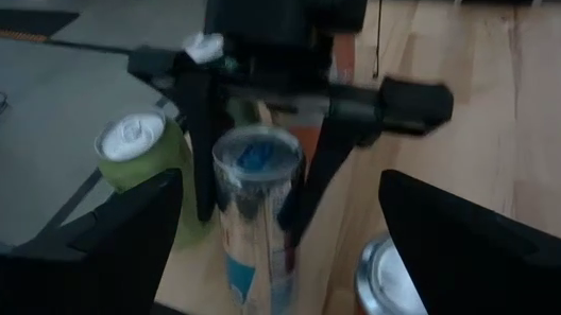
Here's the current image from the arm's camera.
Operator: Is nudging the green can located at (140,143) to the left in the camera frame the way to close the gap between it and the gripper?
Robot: no
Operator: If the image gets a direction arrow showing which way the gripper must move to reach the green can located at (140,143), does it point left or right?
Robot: left
